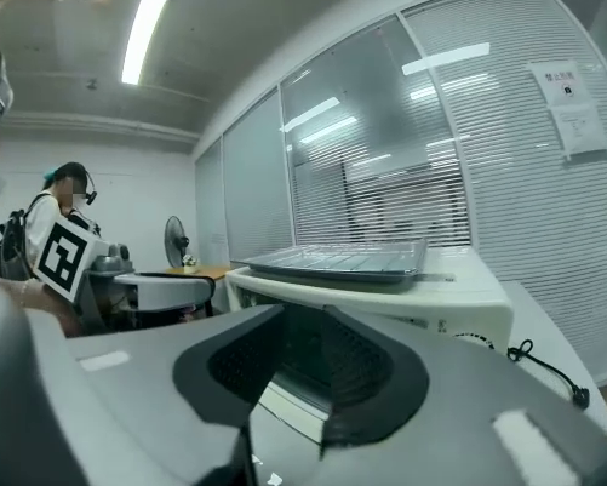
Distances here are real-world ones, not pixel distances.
What is the direct line distance between the point at (440, 72) and the point at (142, 150)?
3.48 meters
which one is more distant the point at (158, 126) or the point at (217, 57)
the point at (158, 126)
camera to the point at (413, 227) distance pls
0.80 meters
